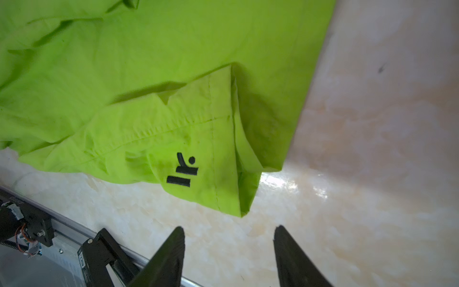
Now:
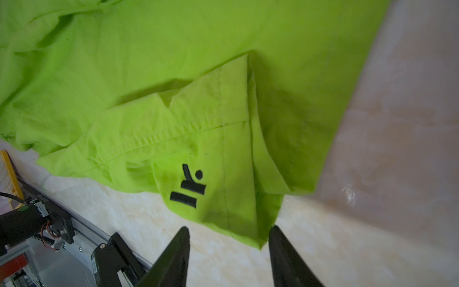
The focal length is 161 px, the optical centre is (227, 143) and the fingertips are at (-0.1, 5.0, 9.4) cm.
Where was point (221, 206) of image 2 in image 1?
[210, 183]
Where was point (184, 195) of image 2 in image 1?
[179, 177]
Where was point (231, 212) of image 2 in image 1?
[218, 187]
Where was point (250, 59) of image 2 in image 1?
[233, 69]
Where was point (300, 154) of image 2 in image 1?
[271, 143]
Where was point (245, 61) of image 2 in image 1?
[229, 70]
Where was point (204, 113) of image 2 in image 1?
[197, 109]
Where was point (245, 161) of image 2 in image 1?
[229, 146]
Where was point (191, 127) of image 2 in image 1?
[186, 121]
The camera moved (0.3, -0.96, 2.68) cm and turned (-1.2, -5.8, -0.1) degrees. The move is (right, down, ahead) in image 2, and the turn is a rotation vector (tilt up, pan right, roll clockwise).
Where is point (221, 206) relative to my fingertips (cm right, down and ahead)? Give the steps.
In image 1: (210, 183)
Lens distortion: small
Corrected for the turn = (210, 183) rotated by (1.2, 5.8, 0.1) degrees = (226, 179)
Disparity in y = 179 − 206 = -27 px
Pixels from centre = 179 − 143 = 36 px
Depth = (focal length × move down − pixels from centre × move ahead) / disparity = (161 × (-0.96) − 36 × 2.68) / (-27) = (-154.56 − 96.48) / (-27) = -251.04 / (-27) = 9.3 cm
Right of the camera ≈ -0.4 cm
Down from the camera ≈ 3.4 cm
From the fingertips = (right, down, depth) − fingertips = (-0.4, 3.4, 9.3) − (-0.1, 5.0, 9.4) = (-0.3, -1.6, -0.1) cm
Would the fingertips close on that exact spot? maybe
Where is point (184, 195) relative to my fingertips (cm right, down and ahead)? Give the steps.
In image 1: (179, 177)
Lens distortion: small
Corrected for the turn = (179, 177) rotated by (1.2, 5.8, 0.1) degrees = (196, 173)
Disparity in y = 173 − 195 = -22 px
Pixels from centre = 173 − 143 = 30 px
Depth = (focal length × move down − pixels from centre × move ahead) / disparity = (161 × (-0.96) − 30 × 2.68) / (-22) = (-154.56 − 80.4) / (-22) = -234.96 / (-22) = 10.7 cm
Right of the camera ≈ -2.9 cm
Down from the camera ≈ 3.2 cm
From the fingertips = (right, down, depth) − fingertips = (-2.9, 3.2, 10.7) − (-0.1, 5.0, 9.4) = (-2.8, -1.8, 1.3) cm
Would the fingertips close on that exact spot? no
